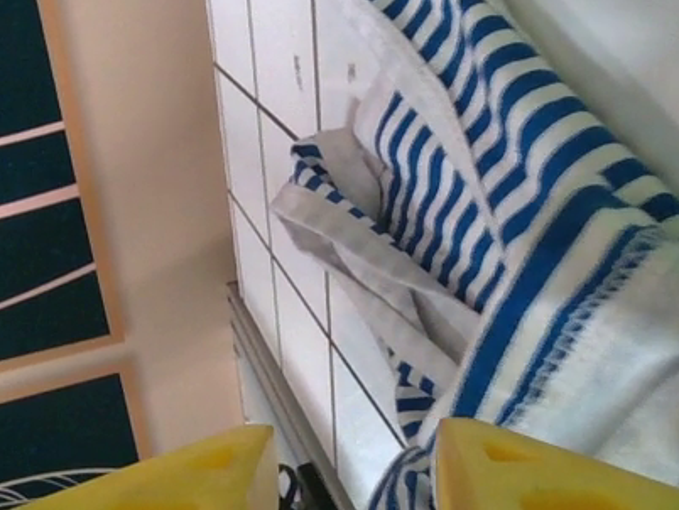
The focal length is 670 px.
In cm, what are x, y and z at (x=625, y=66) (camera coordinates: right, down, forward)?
(5.5, -3.6, 12.6)

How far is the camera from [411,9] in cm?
17.2

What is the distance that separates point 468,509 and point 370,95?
17.7cm

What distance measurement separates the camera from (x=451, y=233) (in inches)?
7.54

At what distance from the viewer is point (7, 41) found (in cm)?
46.1

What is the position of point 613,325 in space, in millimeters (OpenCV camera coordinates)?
(47, 12, 115)

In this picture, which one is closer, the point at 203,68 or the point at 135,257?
the point at 203,68

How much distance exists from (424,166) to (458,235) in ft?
0.080

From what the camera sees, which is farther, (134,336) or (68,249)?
(134,336)

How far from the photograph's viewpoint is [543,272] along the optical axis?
0.129 m

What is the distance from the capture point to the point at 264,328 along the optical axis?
0.511m

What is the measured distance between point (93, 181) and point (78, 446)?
0.270 meters

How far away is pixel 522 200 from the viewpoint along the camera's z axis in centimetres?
14.5

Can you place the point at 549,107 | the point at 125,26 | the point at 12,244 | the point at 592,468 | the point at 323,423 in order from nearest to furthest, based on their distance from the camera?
the point at 592,468
the point at 549,107
the point at 323,423
the point at 125,26
the point at 12,244

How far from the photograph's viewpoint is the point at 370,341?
0.295 meters

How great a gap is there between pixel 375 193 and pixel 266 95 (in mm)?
154

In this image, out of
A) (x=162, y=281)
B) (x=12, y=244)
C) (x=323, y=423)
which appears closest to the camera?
(x=323, y=423)

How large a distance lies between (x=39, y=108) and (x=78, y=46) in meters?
0.056

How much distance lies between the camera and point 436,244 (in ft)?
0.654

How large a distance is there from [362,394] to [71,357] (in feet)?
1.210

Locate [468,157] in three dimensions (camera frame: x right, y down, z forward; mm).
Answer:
(32, -24, 165)

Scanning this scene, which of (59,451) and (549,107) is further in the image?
(59,451)

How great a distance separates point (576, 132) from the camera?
13.1 cm
